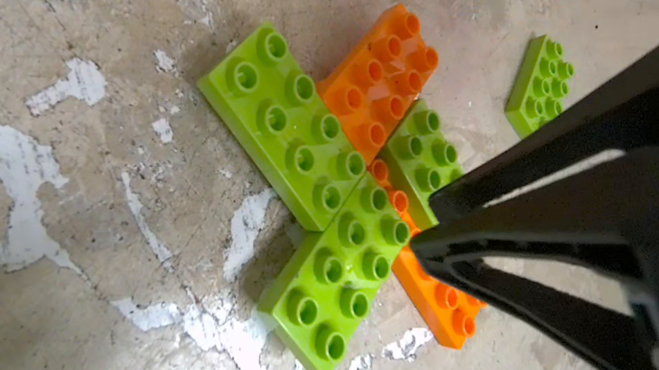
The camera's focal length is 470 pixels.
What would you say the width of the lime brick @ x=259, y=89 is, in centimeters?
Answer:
3.2
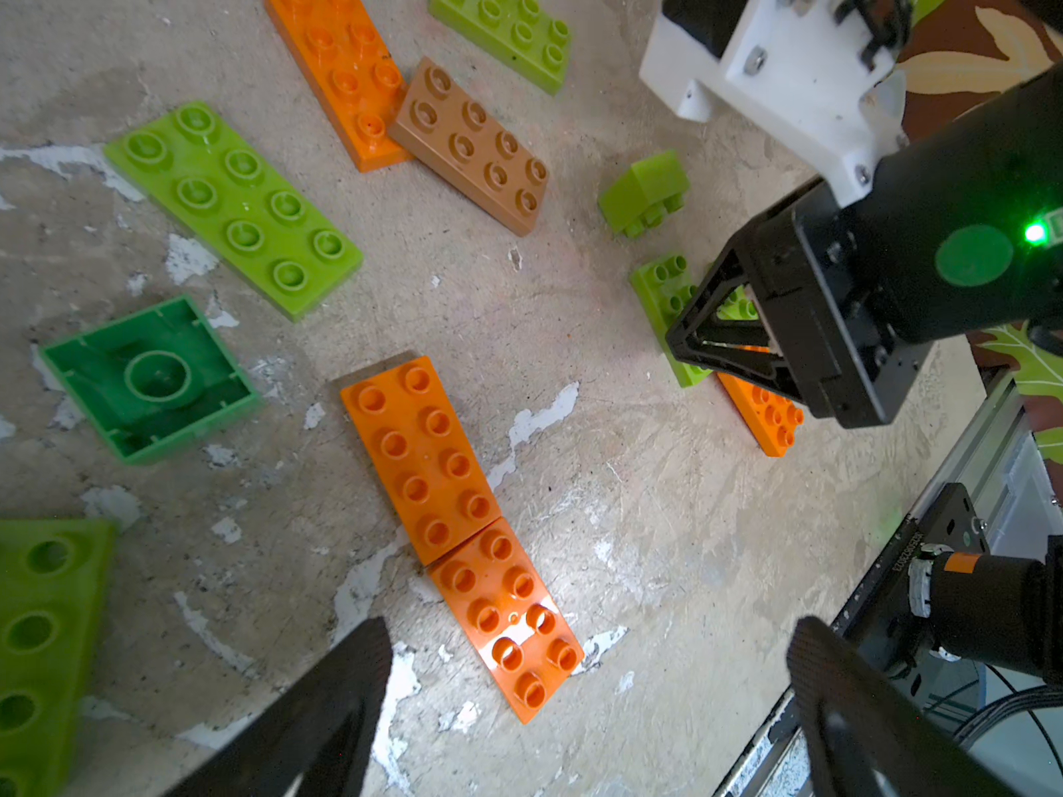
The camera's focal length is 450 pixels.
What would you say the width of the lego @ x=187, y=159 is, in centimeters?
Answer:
3.1
